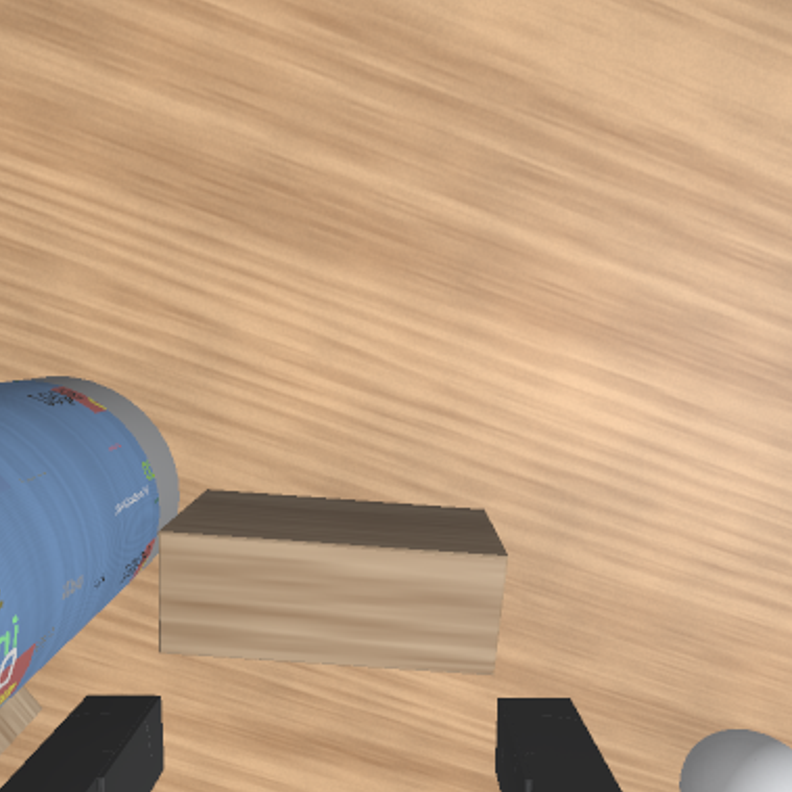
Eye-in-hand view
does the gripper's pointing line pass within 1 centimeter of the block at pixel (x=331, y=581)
no
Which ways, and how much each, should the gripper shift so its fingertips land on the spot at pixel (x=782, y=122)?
right by 10.6 centimeters, up by 12.5 centimeters, forward by 5.5 centimeters
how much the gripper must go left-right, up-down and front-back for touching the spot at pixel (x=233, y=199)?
left by 2.8 centimeters, up by 10.7 centimeters, forward by 5.7 centimeters
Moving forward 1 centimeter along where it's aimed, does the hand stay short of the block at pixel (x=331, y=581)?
yes
